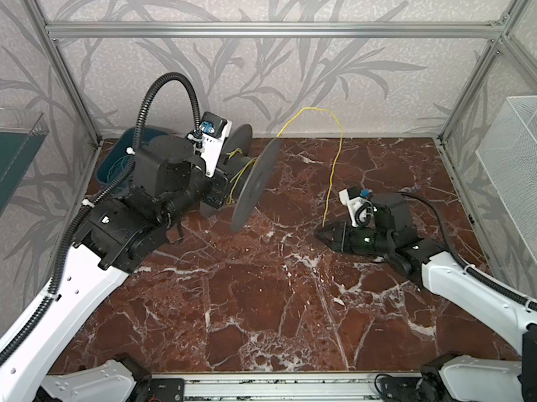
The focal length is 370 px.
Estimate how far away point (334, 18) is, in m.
0.972
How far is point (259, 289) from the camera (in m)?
0.907
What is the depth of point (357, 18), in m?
0.973
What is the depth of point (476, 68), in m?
1.068
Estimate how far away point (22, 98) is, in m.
0.910
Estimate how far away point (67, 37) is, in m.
0.997
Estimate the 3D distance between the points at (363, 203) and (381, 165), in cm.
43.1
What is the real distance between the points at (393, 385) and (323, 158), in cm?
64.3
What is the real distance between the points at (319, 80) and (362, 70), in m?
0.128
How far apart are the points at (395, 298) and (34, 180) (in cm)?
95.8
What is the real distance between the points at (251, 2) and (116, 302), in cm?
81.4
